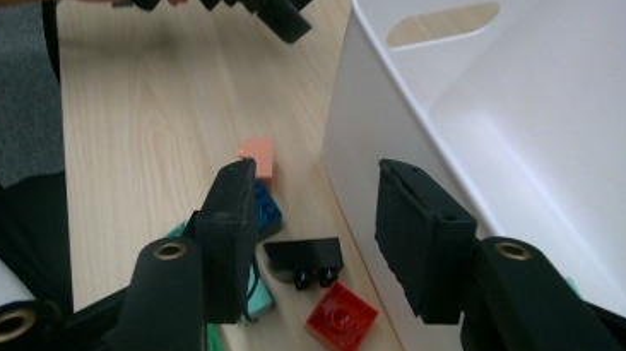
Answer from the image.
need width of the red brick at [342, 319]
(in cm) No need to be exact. Something like 3 centimeters.
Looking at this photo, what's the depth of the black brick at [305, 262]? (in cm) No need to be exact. 22 centimeters.
